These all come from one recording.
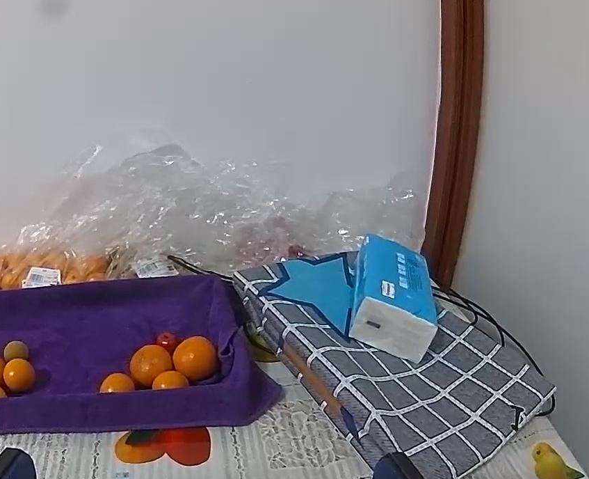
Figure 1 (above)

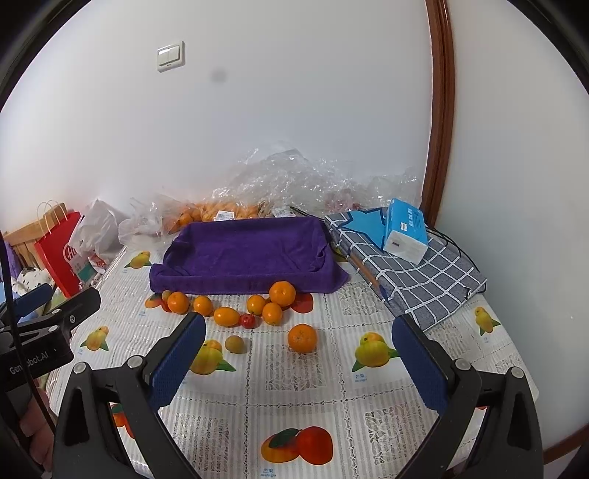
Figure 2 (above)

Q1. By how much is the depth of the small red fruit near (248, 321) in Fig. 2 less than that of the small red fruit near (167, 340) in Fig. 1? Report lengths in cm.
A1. 9.3 cm.

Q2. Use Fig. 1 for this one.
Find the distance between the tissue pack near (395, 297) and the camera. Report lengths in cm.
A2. 43.5 cm.

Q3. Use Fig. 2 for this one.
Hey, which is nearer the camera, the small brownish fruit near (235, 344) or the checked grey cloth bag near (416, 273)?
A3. The small brownish fruit.

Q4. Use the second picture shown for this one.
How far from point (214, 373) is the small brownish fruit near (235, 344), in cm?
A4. 5.3 cm.

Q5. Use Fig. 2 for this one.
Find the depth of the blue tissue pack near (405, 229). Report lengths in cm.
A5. 41.9 cm.

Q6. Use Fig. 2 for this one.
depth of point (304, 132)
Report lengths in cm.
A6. 57.8 cm.

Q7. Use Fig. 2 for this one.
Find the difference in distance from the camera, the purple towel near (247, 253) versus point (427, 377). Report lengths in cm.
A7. 41.7 cm.

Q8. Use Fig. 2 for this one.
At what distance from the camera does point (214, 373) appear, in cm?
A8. 26.8 cm.

